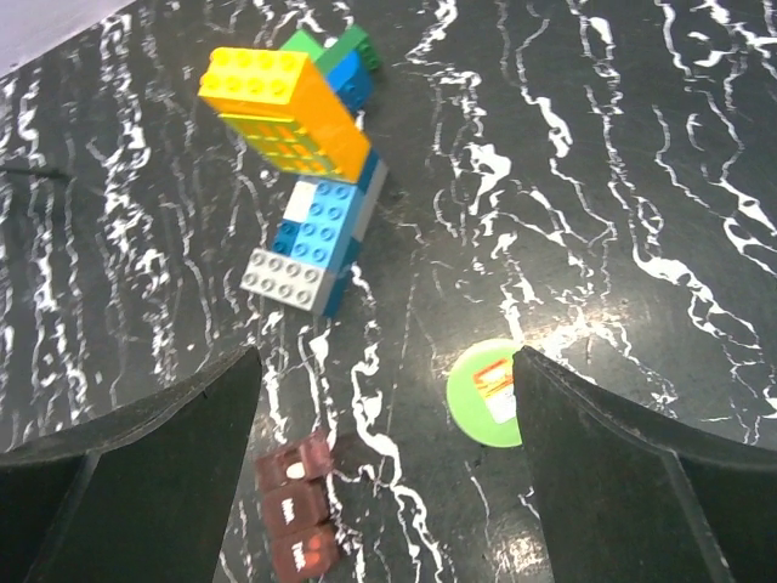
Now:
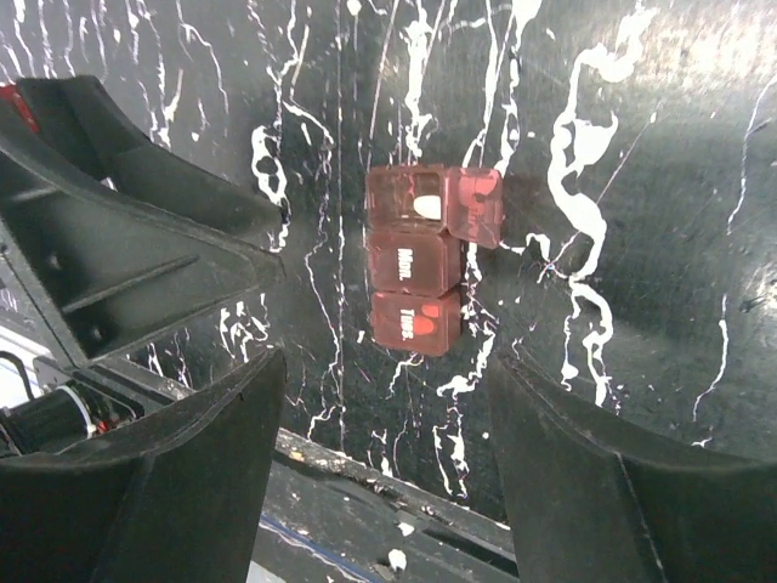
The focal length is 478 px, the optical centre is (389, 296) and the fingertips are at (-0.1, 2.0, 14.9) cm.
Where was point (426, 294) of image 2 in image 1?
[307, 526]
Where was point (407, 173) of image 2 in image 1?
[279, 454]
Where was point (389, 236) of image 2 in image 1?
[274, 496]
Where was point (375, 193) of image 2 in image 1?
[262, 474]
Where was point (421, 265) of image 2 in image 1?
[299, 505]
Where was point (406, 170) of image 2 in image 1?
[277, 452]
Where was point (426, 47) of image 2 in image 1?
[276, 383]
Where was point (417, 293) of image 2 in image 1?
[300, 528]
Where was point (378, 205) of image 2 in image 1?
[265, 481]
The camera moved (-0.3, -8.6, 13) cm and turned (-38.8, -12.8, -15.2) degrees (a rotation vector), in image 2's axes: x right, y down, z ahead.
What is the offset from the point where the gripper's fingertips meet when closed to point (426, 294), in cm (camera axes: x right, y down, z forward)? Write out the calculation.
Match in image 1: (307, 526)
Lens distortion: small
Corrected for the turn = (307, 526) rotated by (38.8, 12.8, 15.2) degrees = (409, 173)
Parallax in y = 173 - 294 = -121 px
Pixels from centre = 173 - 296 = -123 px
Depth = (focal length * move down - pixels from centre * move ahead) / parallax = (478 * (-8.6) - (-123) * 13) / (-121) = (-4110.8 - (-1599)) / (-121) = -2511.8 / (-121) = 20.8 cm
Right of the camera = (x - centre x) * depth / focal length = (426 - 389) * 20.8 / 478 = 1.6 cm
Down from the camera = (y - centre y) * depth / focal length = (294 - 296) * 20.8 / 478 = -0.1 cm
From the fingertips = (right, down, depth) - fingertips = (1.6, -0.1, 20.8) - (-0.1, 2.0, 14.9) = (1.7, -2.1, 5.9) cm
Between the fingers? no
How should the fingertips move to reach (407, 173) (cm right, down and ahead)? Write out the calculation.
Match in image 1: (279, 454)
Lens distortion: small
Corrected for the turn = (279, 454) rotated by (38.8, 12.8, 15.2) degrees = (396, 99)
Parallax in y = 99 - 173 = -74 px
Pixels from centre = 99 - 296 = -197 px
Depth = (focal length * move down - pixels from centre * move ahead) / parallax = (478 * (-8.6) - (-197) * 13) / (-74) = (-4110.8 - (-2561)) / (-74) = -1549.8 / (-74) = 20.9 cm
Right of the camera = (x - centre x) * depth / focal length = (407 - 389) * 20.9 / 478 = 0.8 cm
Down from the camera = (y - centre y) * depth / focal length = (173 - 296) * 20.9 / 478 = -5.4 cm
From the fingertips = (right, down, depth) - fingertips = (0.8, -5.4, 20.9) - (-0.1, 2.0, 14.9) = (0.9, -7.4, 6.0) cm
Between the fingers? no
